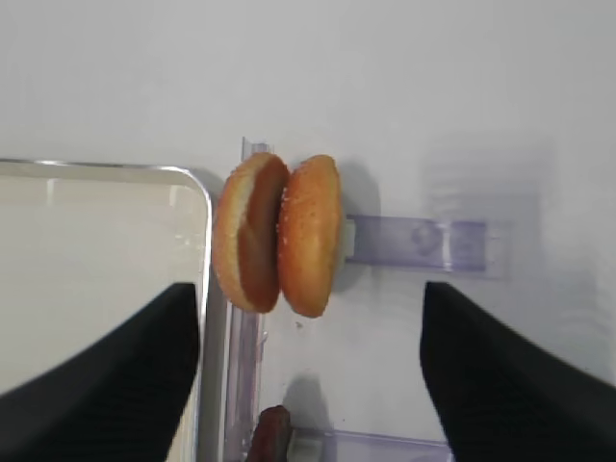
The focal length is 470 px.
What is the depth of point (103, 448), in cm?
6.9
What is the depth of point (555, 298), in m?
0.31
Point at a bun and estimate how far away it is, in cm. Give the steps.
Position in the image: (248, 206)
Opposite edges: (242, 308), (255, 153)
Span in pixels = √((255 − 242)² + (308 − 153)²) = 156 px
Actual span ≈ 8.3 cm
Depth = focal length × actual span / span in pixels = 470 × 8.3 / 156 = 25.0 cm
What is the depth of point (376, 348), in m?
0.32
